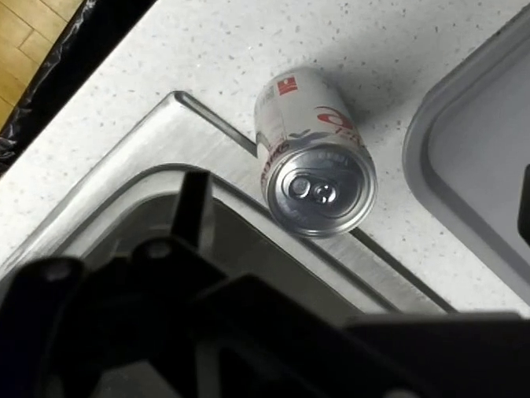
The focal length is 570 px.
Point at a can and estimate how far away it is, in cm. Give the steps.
Position in the image: (318, 172)
Edges: (260, 178), (358, 131)
Size in pixels = √((358 − 260)² + (178 − 131)²) = 109 px
Actual size ≈ 5.3 cm
Depth = focal length × actual size / size in pixels = 570 × 5.3 / 109 = 27.7 cm
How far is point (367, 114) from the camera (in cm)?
37.4
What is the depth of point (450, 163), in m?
0.387
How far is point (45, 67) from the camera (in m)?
0.716
